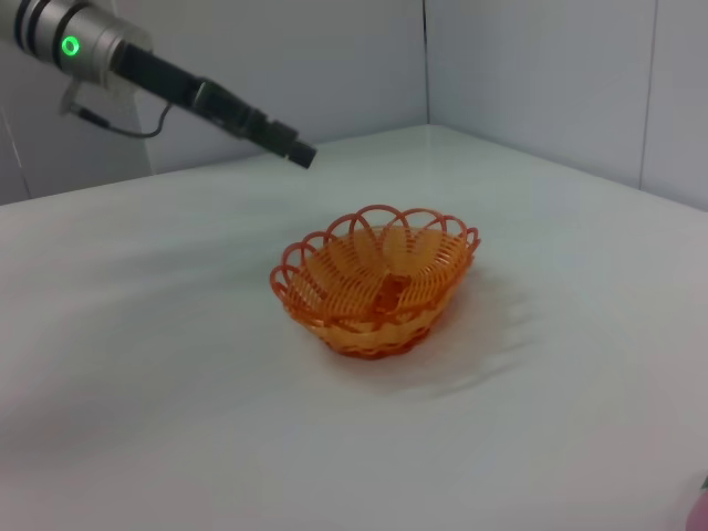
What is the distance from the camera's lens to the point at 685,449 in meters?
0.32

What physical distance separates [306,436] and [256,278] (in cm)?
21.3

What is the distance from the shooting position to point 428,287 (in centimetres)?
46.0

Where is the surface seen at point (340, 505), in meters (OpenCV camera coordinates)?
(-0.010, 0.108, 0.305)

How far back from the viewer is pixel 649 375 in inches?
14.74

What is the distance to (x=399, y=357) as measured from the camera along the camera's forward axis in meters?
0.41

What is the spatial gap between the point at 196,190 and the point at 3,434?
442mm

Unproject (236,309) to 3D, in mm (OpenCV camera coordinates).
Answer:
(-92, 31, 491)

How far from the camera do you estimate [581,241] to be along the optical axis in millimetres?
549

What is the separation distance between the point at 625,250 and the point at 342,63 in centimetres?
54.1

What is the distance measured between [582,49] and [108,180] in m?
0.90

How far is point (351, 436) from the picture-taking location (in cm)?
34.8

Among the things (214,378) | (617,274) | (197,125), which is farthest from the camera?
(197,125)

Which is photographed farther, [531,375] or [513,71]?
[513,71]

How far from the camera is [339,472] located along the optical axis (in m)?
0.32

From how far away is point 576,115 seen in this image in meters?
0.72

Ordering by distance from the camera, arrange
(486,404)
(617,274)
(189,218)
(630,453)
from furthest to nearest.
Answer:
(189,218) > (617,274) > (486,404) > (630,453)

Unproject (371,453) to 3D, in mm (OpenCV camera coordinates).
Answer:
(5, 93, 335)

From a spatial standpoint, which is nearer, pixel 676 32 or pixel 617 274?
pixel 617 274

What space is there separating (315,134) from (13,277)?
480 millimetres

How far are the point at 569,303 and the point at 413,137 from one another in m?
0.52

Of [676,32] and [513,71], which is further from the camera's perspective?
[513,71]

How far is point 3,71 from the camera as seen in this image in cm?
113.6
